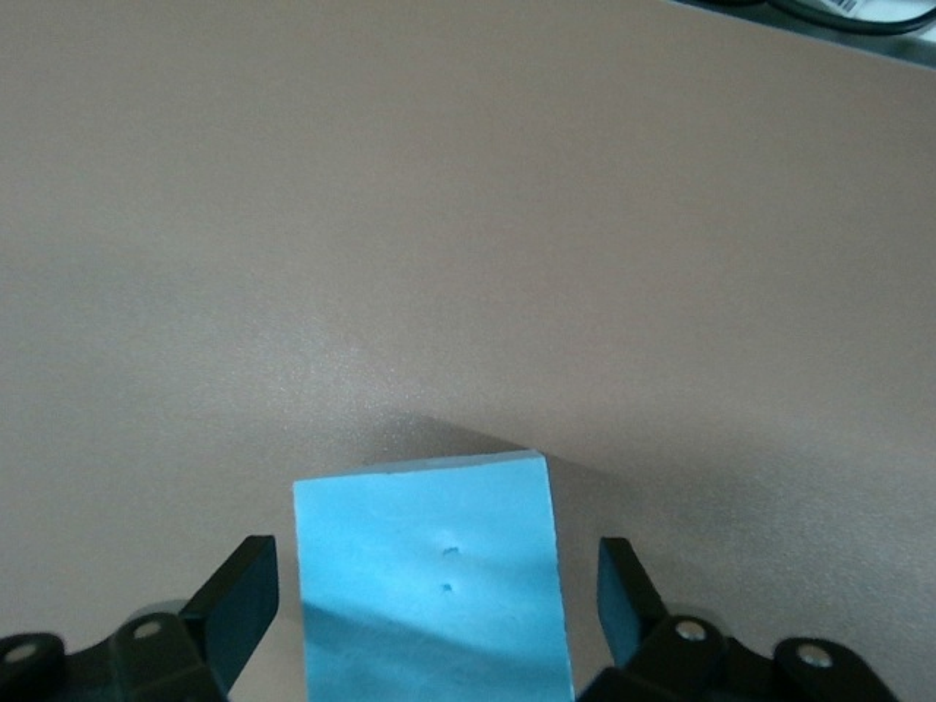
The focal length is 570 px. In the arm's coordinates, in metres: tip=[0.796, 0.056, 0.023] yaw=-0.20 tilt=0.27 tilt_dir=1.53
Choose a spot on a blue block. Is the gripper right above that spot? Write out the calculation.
Blue block: at (426, 616)
Spot straight below the gripper: (437, 571)
Error right in the picture ≈ 0.001 m
Error up in the picture ≈ -0.005 m
Picture right, in the arm's axes = (cos(yaw), sin(yaw)) = (cos(-0.20), sin(-0.20)) = (0.980, -0.199)
Picture up, in the arm's axes = (-sin(yaw), cos(yaw)) = (0.199, 0.980)
Move = error right × picture right + error up × picture up = 0.001 × (0.980, -0.199) + (-0.005) × (0.199, 0.980) = (0.000, -0.005) m
New position = tip + move = (0.796, 0.056) + (0.000, -0.005) = (0.796, 0.051) m
Length of the move = √(0.000² + (-0.005)²) = 0.005 m
Lined up (within 0.02 m)? 0.005 < 0.02, so yes
